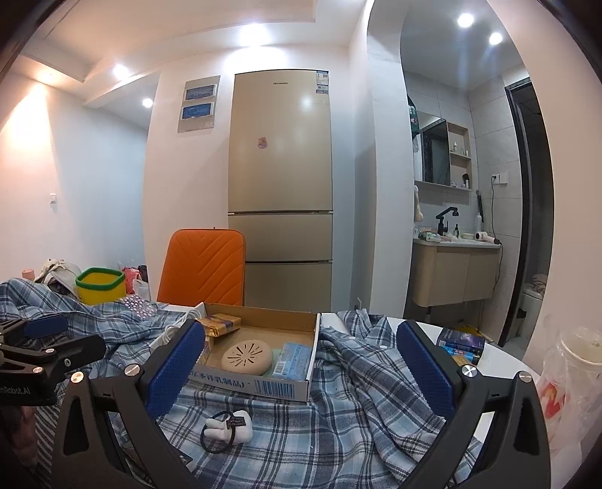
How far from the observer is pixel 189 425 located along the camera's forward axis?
0.180 metres

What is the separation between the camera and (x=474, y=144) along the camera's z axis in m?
1.489

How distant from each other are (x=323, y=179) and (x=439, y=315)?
5.185 feet

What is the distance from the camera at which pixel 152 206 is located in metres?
1.542

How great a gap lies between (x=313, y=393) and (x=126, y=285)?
9.770 ft

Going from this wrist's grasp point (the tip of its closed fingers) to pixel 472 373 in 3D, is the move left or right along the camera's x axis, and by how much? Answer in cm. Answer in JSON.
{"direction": "right", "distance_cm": 5.8}

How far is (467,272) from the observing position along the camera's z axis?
1231 millimetres

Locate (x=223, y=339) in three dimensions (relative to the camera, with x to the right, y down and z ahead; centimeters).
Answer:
(-13.8, 15.3, 37.9)

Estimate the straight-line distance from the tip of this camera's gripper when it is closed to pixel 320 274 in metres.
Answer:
1.023

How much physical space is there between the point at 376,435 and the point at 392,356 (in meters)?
0.142

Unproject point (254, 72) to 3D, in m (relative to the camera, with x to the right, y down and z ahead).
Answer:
(-0.251, -0.979, 0.950)

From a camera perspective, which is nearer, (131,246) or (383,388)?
(383,388)

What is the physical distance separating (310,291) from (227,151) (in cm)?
114.9

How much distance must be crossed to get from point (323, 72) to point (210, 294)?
1.218 meters

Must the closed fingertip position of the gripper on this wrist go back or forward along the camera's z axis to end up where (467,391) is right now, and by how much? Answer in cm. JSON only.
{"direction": "back", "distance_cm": 8.0}

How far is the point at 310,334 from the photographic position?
0.400m

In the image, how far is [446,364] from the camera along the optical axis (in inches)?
2.54

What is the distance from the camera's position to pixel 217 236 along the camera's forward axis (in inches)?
28.27

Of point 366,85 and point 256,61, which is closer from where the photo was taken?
point 366,85

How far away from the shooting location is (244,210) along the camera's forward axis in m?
1.083

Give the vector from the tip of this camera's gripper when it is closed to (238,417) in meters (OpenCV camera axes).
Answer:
(-0.064, 0.128, 0.055)

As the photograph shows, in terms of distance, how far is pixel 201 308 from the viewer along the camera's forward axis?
425 millimetres

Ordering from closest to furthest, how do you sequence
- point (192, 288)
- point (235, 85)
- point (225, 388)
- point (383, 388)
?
point (383, 388), point (225, 388), point (192, 288), point (235, 85)

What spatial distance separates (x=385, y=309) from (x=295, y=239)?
0.677 metres

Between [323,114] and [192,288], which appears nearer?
[192,288]

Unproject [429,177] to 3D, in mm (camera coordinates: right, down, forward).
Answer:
(990, -586, 1507)

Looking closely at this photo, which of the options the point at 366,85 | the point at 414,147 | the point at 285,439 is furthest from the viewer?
the point at 414,147
